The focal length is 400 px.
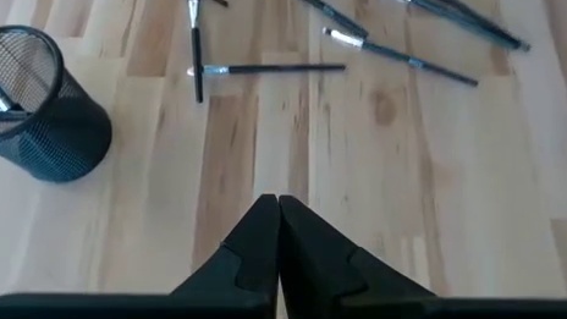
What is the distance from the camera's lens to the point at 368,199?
0.32m

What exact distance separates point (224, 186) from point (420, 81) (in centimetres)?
19.5

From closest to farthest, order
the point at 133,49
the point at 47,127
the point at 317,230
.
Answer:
the point at 317,230
the point at 47,127
the point at 133,49

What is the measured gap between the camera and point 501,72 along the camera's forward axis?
362 mm

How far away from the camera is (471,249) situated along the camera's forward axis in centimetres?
30.6

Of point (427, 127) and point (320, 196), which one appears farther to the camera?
point (427, 127)

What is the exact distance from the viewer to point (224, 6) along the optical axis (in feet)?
1.26

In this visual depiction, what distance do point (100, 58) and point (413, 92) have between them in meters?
0.29

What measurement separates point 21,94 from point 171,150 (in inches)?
4.75

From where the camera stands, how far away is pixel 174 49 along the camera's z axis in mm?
366

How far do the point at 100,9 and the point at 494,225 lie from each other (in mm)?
404

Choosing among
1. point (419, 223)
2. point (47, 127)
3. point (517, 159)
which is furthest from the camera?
point (517, 159)

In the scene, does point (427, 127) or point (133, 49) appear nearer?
point (427, 127)

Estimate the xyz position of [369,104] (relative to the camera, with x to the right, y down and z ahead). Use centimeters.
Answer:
(7.3, -4.8, 34.8)

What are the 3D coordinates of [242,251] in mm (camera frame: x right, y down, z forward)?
(-8, 16, 71)

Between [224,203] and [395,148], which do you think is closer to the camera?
[224,203]

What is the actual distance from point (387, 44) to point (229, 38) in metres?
0.15

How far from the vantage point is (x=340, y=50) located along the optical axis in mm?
368

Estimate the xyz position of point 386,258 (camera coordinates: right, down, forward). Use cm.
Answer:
(7.5, 7.3, 30.2)

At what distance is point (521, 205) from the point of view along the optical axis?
12.55 inches

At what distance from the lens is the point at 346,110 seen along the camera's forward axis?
346mm

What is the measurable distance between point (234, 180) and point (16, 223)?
0.18 metres

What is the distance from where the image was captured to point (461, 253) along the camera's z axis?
0.30 meters
